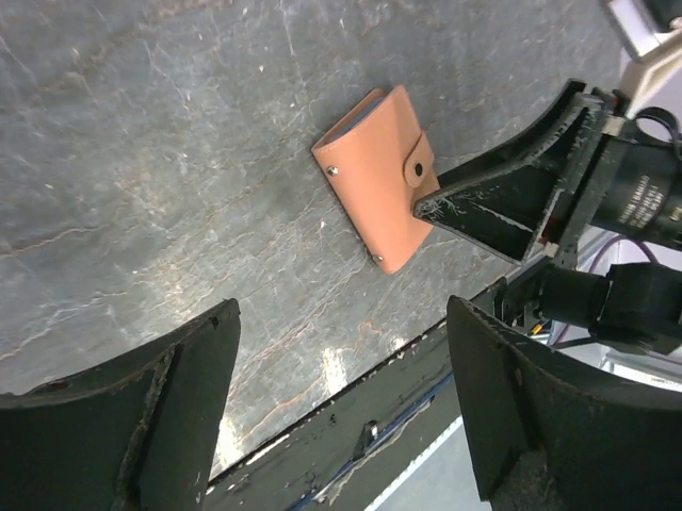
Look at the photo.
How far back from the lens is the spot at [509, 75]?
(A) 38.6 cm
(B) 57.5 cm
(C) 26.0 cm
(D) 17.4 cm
A
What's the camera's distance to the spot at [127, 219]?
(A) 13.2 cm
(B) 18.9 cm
B
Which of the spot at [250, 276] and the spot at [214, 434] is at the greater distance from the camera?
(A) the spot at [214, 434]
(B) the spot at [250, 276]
B
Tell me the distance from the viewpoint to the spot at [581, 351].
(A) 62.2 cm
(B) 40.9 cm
A
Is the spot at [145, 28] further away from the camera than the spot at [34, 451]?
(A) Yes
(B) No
A
